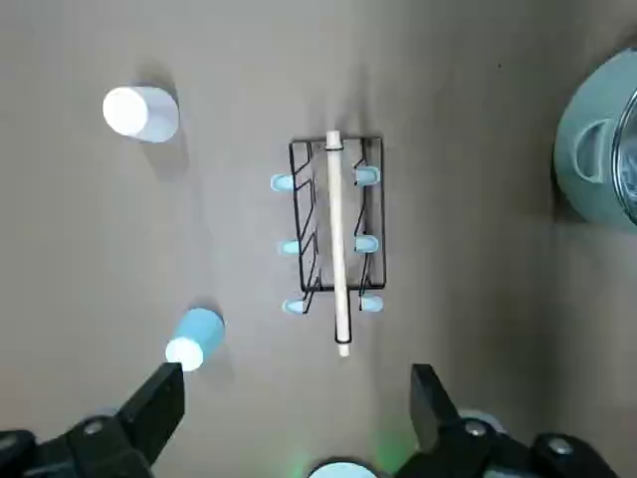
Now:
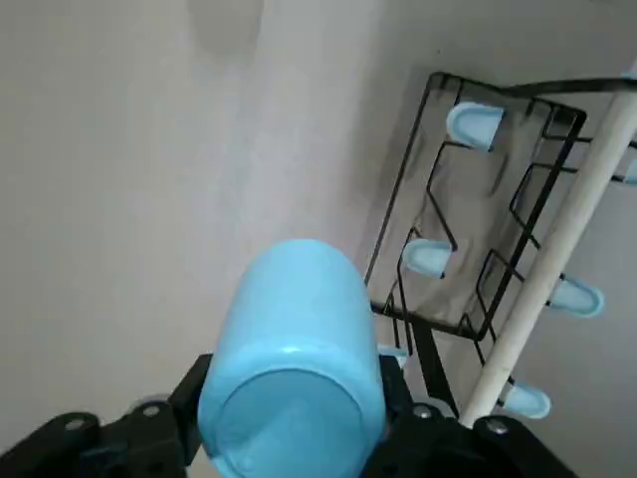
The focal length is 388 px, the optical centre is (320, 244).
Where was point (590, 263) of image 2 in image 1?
[430, 218]
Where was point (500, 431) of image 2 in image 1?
on the gripper
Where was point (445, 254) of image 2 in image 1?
[296, 243]
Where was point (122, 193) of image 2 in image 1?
[139, 269]
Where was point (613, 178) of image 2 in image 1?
[354, 184]
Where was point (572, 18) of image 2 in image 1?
[353, 90]
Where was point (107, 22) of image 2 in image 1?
[104, 175]
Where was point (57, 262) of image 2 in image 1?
[112, 325]
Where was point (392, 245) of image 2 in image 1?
[308, 247]
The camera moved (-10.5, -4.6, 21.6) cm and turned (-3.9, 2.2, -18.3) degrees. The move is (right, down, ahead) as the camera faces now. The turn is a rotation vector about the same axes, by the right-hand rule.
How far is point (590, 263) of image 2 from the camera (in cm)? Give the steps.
In image 1: (430, 218)
Lens distortion: small
With the camera's turn undone = (430, 218) rotated by (3.9, -2.2, 18.3) degrees = (421, 226)
Parallax in x = 421 - 590 = -169 px
Pixels from centre = 421 - 320 = 101 px
Depth = (focal length · move right - pixels from centre · move ahead) / parallax = (388 · (-10.5) - 101 · 21.6) / (-169) = (-4074 - 2181.6) / (-169) = -6255.6 / (-169) = 37.0 cm
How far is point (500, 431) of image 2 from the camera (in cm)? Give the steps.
In image 1: it moves with the camera, so can't triangulate
Estimated depth ≈ 9.4 cm
